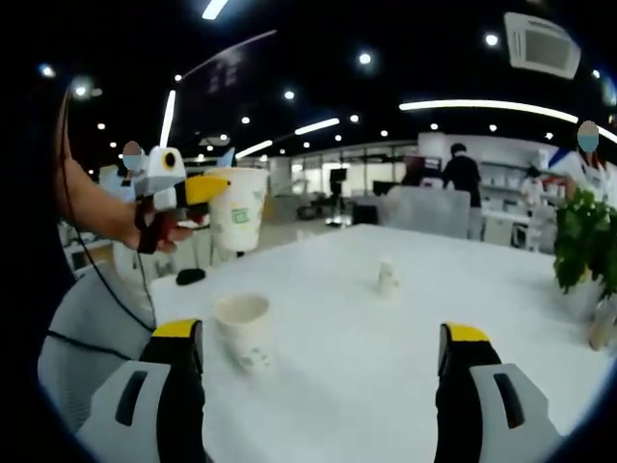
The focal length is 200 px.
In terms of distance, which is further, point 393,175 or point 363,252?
point 393,175

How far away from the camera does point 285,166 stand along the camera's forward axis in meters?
5.979

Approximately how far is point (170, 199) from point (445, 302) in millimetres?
527

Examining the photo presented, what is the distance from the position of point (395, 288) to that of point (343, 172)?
15.226 feet

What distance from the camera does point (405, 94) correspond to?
111.78 inches

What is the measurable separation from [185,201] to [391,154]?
617.7cm

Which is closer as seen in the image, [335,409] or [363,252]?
[335,409]

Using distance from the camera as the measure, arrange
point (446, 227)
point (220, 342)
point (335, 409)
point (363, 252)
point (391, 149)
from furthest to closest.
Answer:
point (391, 149) → point (446, 227) → point (363, 252) → point (220, 342) → point (335, 409)

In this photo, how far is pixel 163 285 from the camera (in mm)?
464

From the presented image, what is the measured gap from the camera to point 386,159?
5550 mm

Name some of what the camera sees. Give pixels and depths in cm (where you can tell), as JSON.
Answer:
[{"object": "white table", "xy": [385, 367], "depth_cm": 23.8}, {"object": "potted plant", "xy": [584, 241]}]

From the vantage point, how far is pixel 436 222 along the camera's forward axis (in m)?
1.014

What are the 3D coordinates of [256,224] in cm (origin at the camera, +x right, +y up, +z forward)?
(-6.5, 1.2, 21.2)

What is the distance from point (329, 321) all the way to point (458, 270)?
461 mm

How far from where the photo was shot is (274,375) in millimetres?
229

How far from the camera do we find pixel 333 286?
0.499 meters

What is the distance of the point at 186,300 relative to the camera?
403mm

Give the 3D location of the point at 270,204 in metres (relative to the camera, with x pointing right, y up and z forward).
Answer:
(-1.323, 0.838, 5.535)
